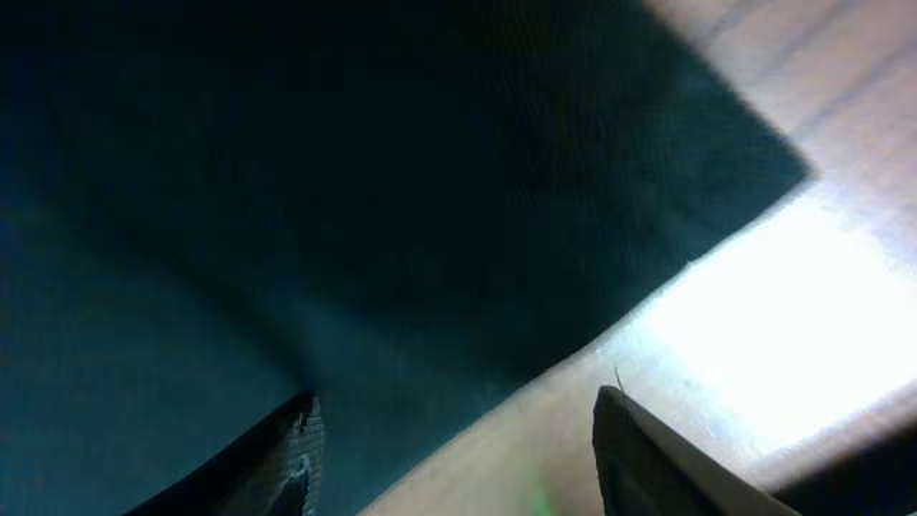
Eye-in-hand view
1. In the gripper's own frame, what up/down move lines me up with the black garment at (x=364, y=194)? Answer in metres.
It's 0.045 meters up.
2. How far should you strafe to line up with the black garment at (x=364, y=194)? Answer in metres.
My estimate is 0.017 meters to the left.
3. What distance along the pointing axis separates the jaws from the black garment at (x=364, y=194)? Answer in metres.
That'd be 0.015 meters.
